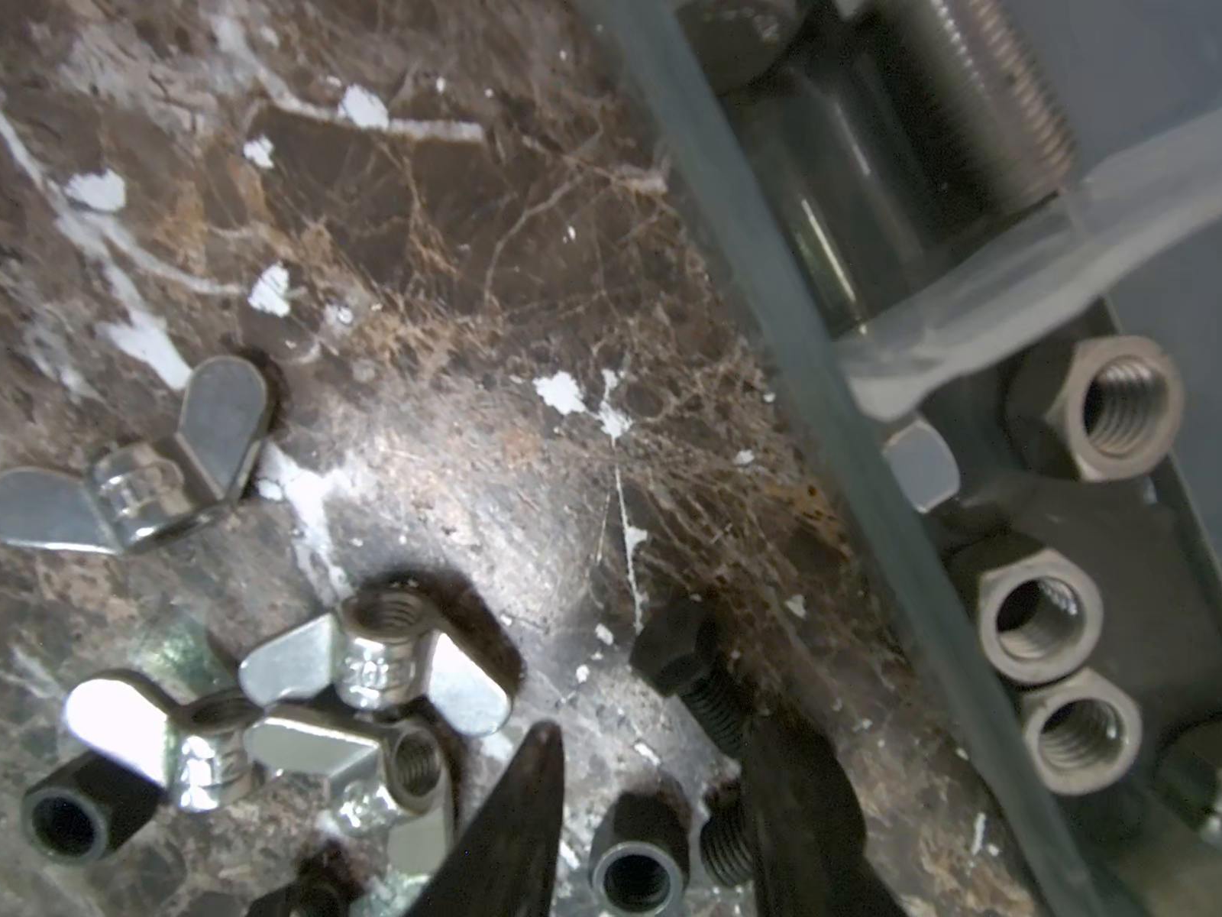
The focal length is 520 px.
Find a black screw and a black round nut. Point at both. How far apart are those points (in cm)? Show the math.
Black screw: pixel (695, 682), depth ≈ 10.5 cm
Black round nut: pixel (636, 866), depth ≈ 11.9 cm
Offset across the image ≈ 4.8 cm
Depth offset = 11.9 − 10.5 = 1.4 cm
Straight-line distance = √(offset across the image² + depth offset²) = √(4.8² + 1.4²) = 5.0 cm
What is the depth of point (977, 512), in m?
0.11
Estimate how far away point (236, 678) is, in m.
0.12
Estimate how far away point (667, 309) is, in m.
0.10
